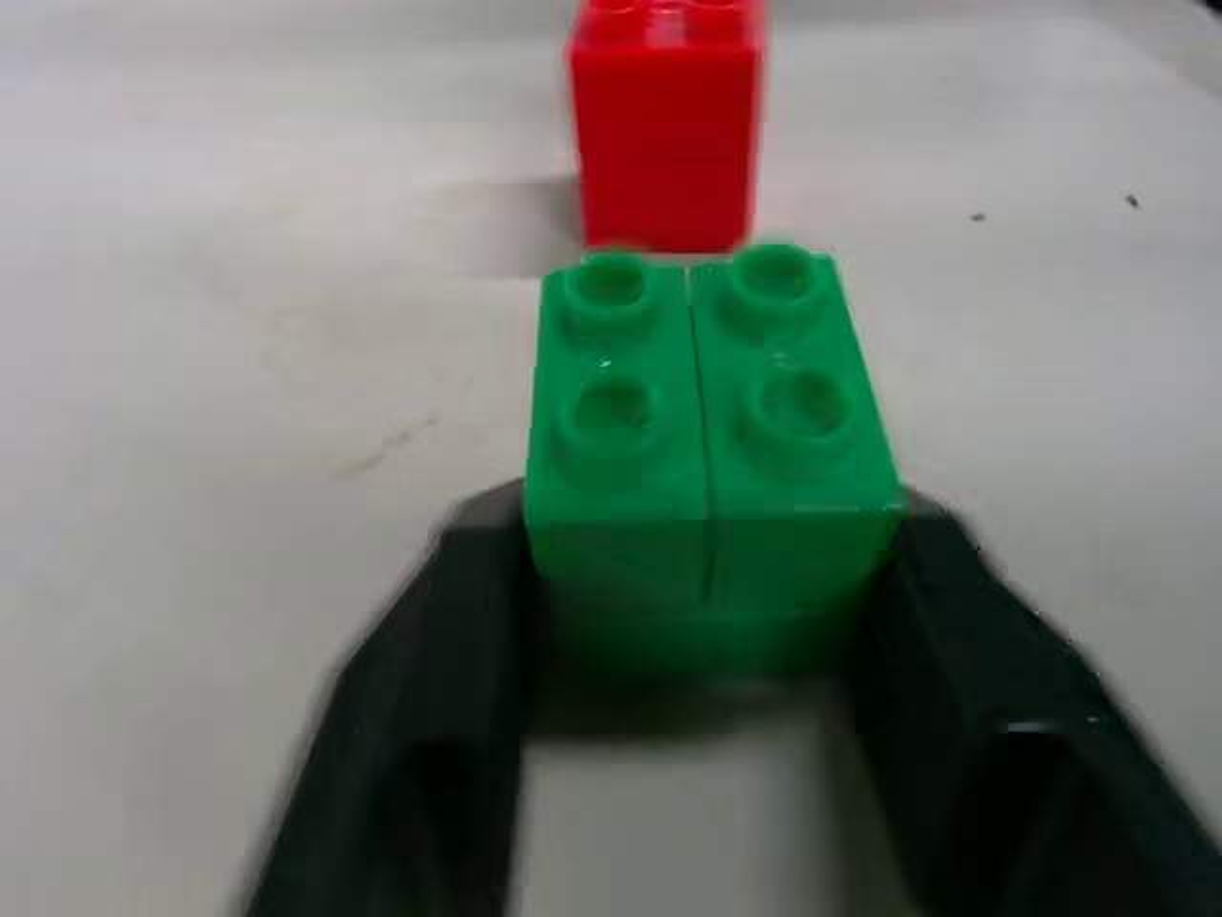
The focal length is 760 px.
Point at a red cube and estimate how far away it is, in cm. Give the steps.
Pixel: (663, 71)
Edges: (575, 126), (757, 126)
Size in the image = 757 - 575 = 182 px
Actual size ≈ 3.0 cm
Depth = focal length * actual size / size in the image = 760 * 3.0 / 182 = 12.5 cm
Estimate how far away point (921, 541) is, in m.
0.08
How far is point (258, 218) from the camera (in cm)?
15.0
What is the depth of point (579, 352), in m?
0.08
